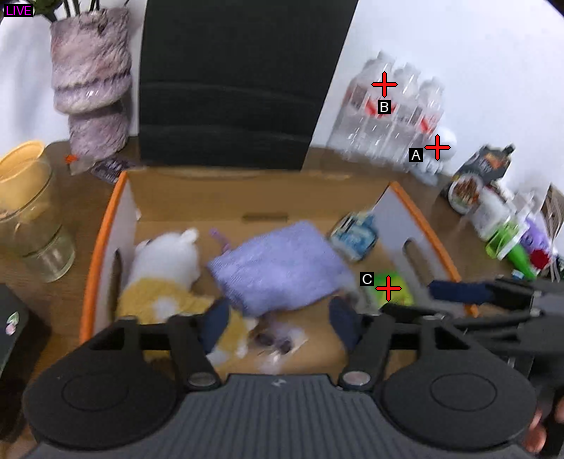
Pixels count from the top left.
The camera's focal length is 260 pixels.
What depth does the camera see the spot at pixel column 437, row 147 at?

Roughly 471 millimeters from the viewpoint.

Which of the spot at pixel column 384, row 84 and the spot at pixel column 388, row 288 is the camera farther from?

The spot at pixel column 384, row 84, it's more distant.

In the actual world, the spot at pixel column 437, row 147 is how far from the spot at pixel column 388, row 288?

~390 millimeters

